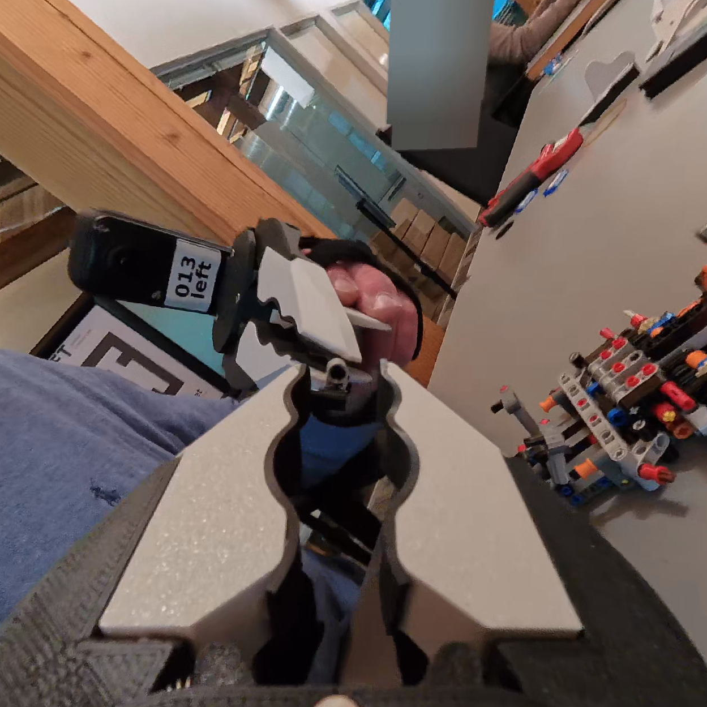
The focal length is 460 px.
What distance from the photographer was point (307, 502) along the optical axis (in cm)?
49.0

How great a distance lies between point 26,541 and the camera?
0.273 meters

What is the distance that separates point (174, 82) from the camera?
3197 mm

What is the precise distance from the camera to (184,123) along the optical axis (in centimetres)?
71.9

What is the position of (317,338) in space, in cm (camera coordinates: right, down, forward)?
(-1.4, -0.3, 17.3)

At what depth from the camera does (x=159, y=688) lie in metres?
0.050

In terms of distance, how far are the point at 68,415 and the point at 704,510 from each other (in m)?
0.423

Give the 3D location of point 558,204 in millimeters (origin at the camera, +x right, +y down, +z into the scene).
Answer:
(246, -171, 591)

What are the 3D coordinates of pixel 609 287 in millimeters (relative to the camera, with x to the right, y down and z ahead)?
(192, -44, 361)

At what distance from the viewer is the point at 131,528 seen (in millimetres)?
72

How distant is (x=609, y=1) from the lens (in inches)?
51.77

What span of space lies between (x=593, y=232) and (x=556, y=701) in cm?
47.0

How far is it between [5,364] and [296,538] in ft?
1.394

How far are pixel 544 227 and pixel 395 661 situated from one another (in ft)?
1.639

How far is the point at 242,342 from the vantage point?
0.242 m

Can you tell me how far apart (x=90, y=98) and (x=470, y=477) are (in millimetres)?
749

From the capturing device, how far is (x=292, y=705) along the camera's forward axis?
46mm
